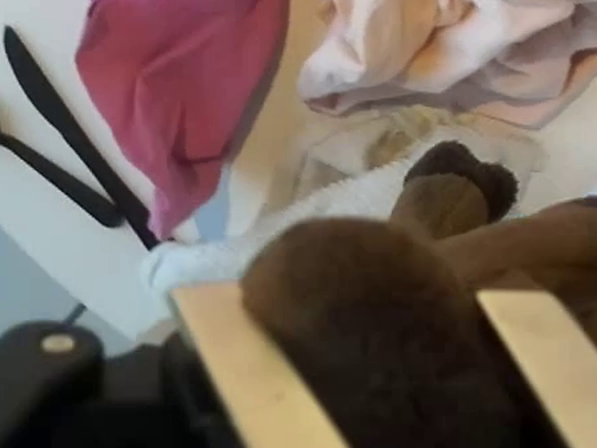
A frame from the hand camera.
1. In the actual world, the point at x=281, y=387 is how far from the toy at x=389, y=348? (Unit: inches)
About 0.7 inches, straight-line.
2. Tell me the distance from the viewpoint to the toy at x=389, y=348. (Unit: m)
It's about 0.124 metres away.
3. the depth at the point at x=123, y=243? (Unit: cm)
61.9 centimetres from the camera.
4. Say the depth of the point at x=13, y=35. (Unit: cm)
I'd estimate 58.3 centimetres.
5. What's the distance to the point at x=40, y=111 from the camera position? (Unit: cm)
It's about 58.6 centimetres away.
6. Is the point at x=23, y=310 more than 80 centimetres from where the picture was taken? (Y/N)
Y
